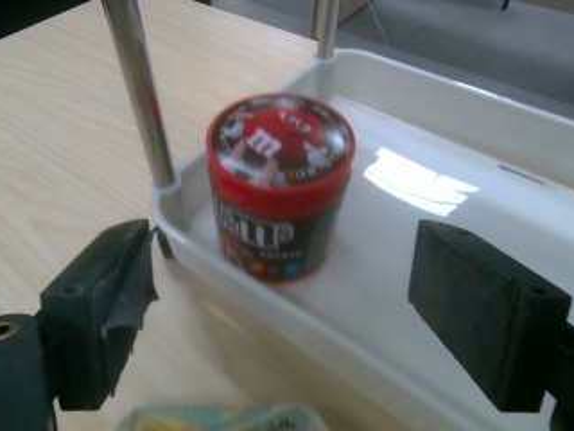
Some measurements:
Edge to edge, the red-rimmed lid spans 6.5 cm.
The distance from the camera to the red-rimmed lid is 18.0 cm.
